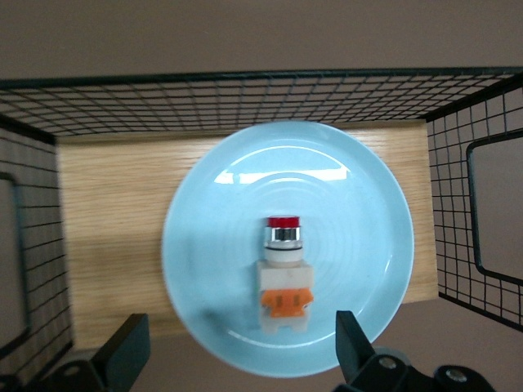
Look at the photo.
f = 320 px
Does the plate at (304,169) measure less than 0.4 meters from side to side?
Yes.
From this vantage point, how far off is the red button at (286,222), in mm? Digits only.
236
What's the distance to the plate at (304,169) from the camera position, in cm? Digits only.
24.8
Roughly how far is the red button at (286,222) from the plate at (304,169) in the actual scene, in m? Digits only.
0.045
